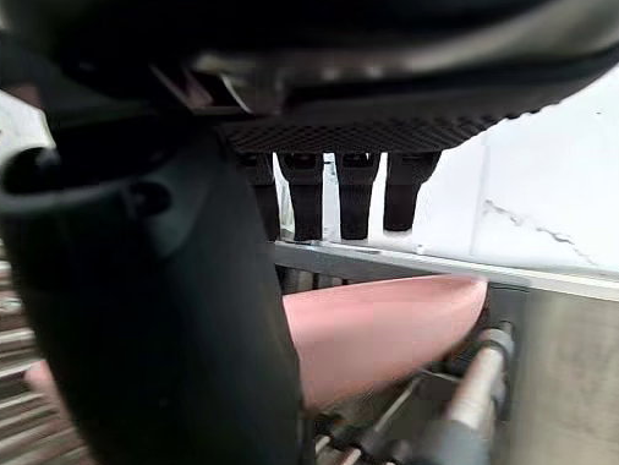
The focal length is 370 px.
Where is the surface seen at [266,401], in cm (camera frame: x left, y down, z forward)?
(0.8, 3.0, 6.5)

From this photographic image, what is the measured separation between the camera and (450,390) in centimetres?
18.3

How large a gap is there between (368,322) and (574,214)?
11.90 inches

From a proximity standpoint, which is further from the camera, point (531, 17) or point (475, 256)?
point (475, 256)

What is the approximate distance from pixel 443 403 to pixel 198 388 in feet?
0.541

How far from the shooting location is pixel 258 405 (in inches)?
2.52

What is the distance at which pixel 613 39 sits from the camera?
0.154 feet

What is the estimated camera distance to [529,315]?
0.640 ft

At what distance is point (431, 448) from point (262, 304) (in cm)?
4.9

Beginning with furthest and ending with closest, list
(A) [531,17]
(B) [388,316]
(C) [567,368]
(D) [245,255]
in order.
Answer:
(C) [567,368] > (B) [388,316] > (D) [245,255] > (A) [531,17]

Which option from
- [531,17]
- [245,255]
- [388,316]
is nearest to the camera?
[531,17]

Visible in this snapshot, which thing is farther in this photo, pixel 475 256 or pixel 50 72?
pixel 475 256

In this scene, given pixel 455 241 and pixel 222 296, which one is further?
pixel 455 241

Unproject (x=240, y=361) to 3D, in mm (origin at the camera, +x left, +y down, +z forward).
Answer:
(11, 21, 61)

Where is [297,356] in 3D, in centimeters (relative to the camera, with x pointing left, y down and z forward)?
(0.3, 2.8, 8.1)

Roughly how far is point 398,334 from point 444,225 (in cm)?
29.1

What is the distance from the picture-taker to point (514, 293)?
0.659 ft

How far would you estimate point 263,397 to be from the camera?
0.065 metres

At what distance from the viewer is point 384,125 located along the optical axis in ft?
0.223

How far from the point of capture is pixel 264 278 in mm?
67

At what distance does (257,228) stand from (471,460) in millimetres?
64

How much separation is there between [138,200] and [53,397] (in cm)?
4.9

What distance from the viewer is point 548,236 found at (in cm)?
32.5
